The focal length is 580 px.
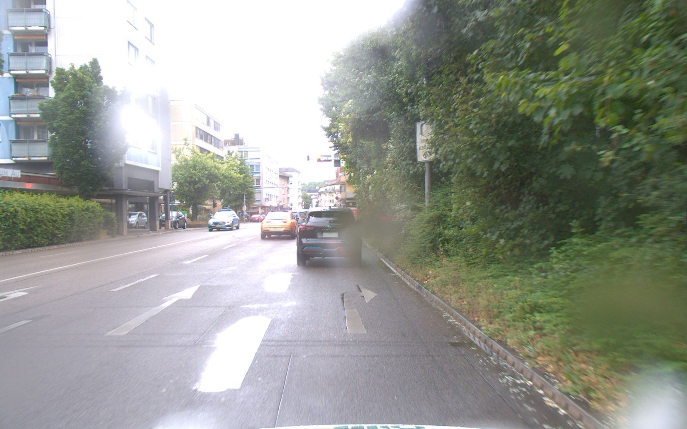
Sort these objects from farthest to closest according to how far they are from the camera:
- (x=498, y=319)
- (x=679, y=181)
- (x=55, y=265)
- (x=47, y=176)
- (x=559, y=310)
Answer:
(x=47, y=176), (x=55, y=265), (x=498, y=319), (x=559, y=310), (x=679, y=181)

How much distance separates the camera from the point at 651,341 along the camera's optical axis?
410 centimetres

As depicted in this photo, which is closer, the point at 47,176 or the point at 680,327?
the point at 680,327

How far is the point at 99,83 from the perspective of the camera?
35639 mm

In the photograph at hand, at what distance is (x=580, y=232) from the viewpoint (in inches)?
290

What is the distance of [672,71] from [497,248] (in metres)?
4.06

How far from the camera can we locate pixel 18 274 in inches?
555

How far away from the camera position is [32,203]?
86.0 ft

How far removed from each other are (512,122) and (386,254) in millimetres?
10833

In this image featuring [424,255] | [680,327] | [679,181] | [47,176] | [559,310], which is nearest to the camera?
[679,181]

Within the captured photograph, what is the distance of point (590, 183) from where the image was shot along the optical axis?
24.9 ft

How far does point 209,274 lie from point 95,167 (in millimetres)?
23426

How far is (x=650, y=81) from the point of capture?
4.14 meters

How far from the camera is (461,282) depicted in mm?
9630

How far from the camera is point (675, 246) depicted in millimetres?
4297

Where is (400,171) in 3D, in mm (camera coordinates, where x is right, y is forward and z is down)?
(1256, 14041, -924)

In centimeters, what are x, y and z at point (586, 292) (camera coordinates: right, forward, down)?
(263, 641, 86)

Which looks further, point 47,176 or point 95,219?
point 47,176

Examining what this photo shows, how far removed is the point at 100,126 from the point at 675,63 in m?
34.4

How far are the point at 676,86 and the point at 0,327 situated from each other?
817 centimetres

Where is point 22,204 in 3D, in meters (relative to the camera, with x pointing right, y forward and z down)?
(-14.38, 25.40, -0.26)

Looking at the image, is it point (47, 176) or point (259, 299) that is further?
point (47, 176)

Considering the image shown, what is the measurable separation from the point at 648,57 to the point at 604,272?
73.6 inches
